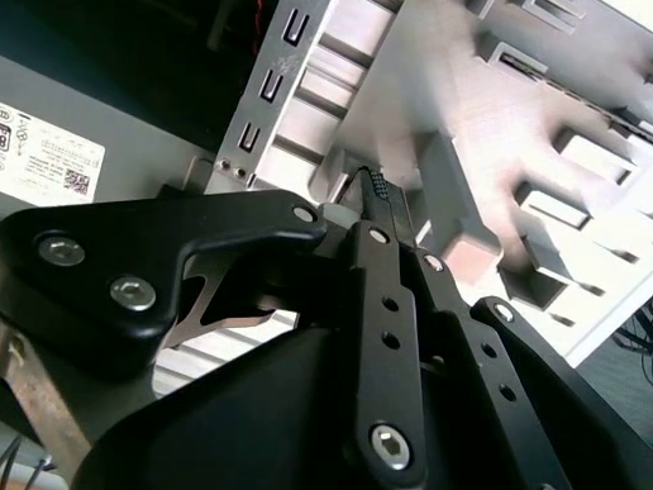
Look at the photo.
Need depth of the spot at (305, 125) from the camera. [centimetres] 36.2
How much is the distance from the spot at (305, 125) to the spot at (82, 357)? [centimetres] 30.7
From the camera, how far is the spot at (82, 357)? [centimetres] 7.4
What is the Euclidean distance between the spot at (290, 457) and the spot at (604, 218)? [centimetres] 38.8
